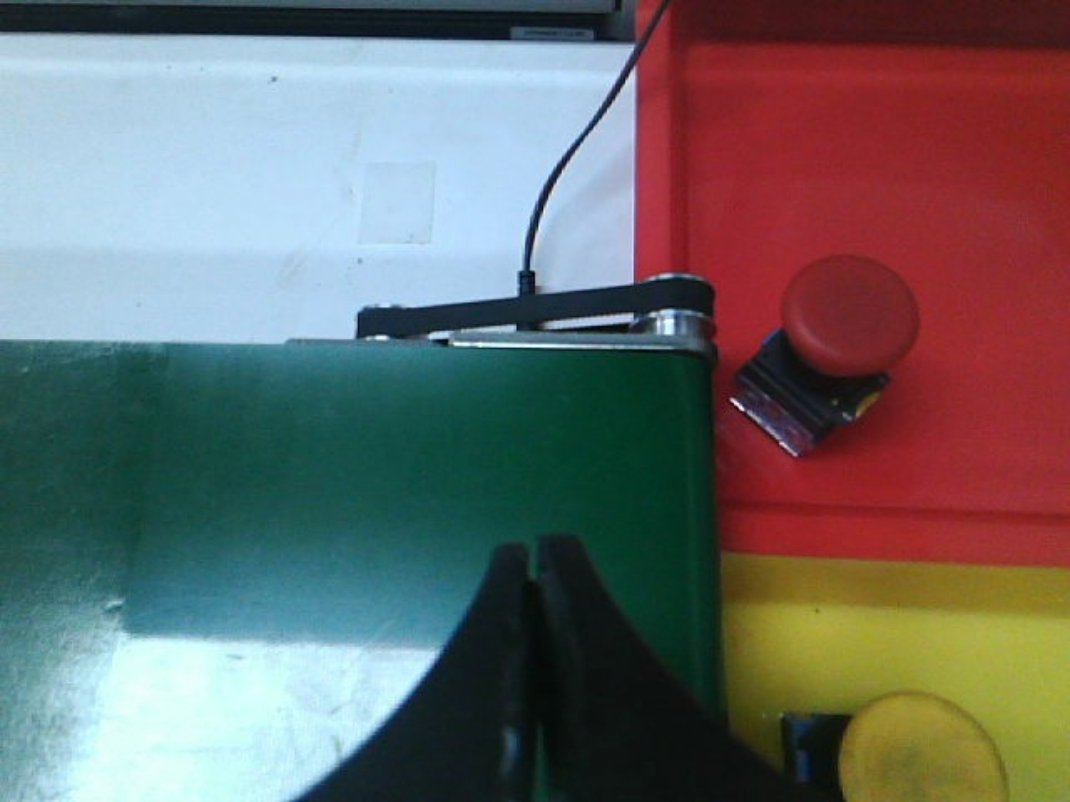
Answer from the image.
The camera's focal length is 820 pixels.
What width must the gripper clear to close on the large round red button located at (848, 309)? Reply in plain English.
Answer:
Looks like 4 centimeters.
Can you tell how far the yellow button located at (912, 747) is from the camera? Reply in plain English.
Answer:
It's 19 centimeters away.
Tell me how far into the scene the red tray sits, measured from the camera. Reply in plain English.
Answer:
Its depth is about 35 centimeters.
